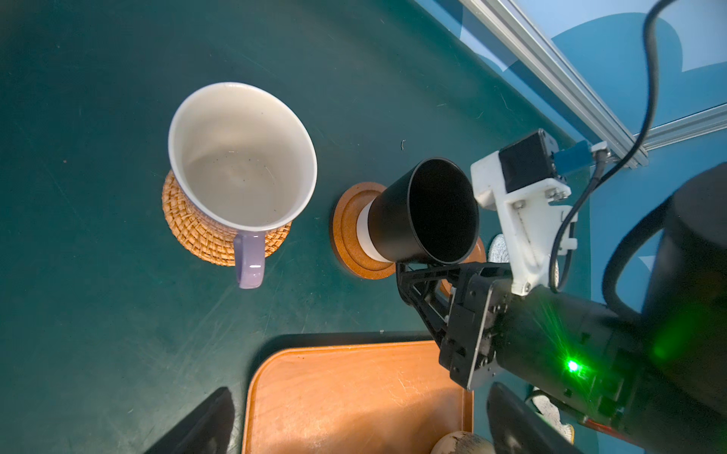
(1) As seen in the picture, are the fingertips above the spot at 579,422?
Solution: Yes.
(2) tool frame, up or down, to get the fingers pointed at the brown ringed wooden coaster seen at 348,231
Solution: Down.
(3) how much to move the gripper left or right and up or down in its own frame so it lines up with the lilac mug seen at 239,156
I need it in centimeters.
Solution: 10.3 centimetres to the left and 5.4 centimetres up.
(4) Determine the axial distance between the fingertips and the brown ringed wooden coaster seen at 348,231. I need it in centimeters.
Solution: 19.9 centimetres.
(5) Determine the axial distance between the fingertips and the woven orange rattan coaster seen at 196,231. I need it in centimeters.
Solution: 13.8 centimetres.
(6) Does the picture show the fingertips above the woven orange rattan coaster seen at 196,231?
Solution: No.
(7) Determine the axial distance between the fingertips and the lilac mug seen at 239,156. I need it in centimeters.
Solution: 17.5 centimetres.
